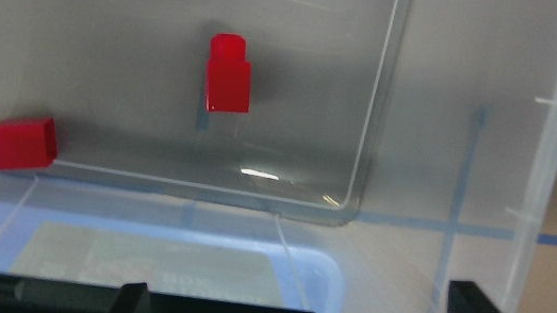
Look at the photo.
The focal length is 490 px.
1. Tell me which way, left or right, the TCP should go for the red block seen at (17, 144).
left
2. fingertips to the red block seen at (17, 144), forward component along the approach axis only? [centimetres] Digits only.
18.5
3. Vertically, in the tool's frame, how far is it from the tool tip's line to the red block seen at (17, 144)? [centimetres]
1.6 up
